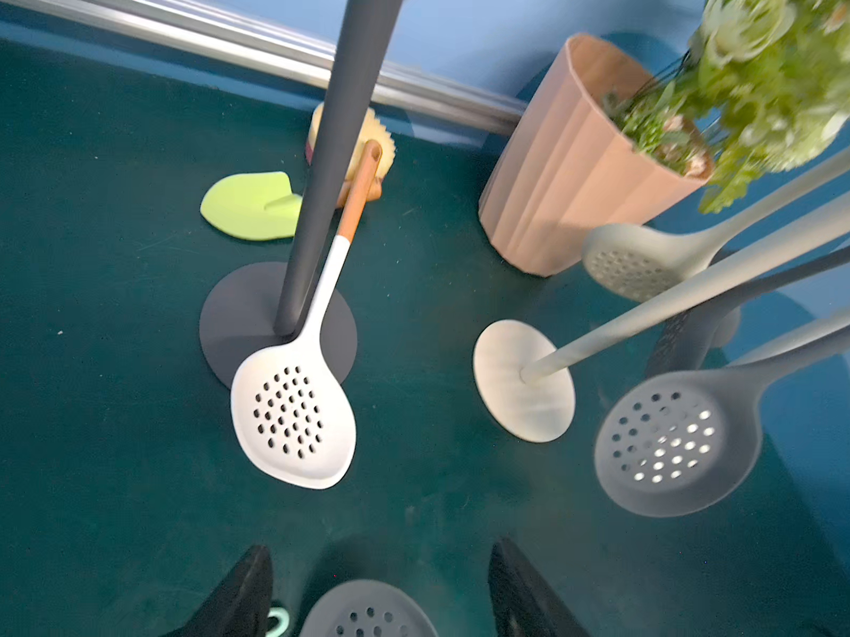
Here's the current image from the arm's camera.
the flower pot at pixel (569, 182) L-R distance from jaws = 19 centimetres to the right
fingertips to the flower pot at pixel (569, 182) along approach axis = 33 centimetres
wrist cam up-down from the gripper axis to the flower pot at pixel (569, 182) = 6 centimetres up
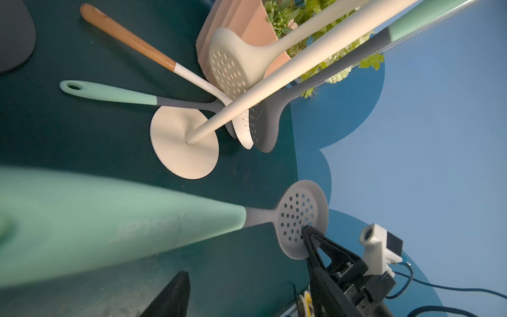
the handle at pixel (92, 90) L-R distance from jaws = 21 centimetres to the left
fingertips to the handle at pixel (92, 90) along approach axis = 19 centimetres
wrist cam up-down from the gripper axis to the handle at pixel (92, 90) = 7 centimetres up
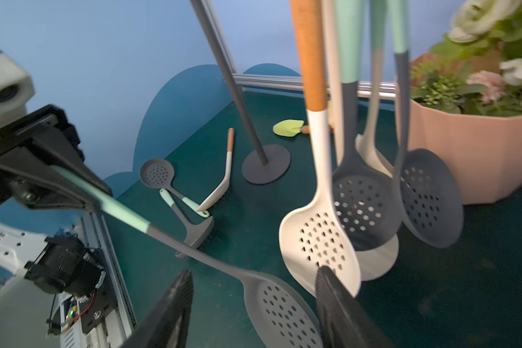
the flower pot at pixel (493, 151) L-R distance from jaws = 30 centimetres to the right
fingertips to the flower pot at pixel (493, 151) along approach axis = 18 centimetres
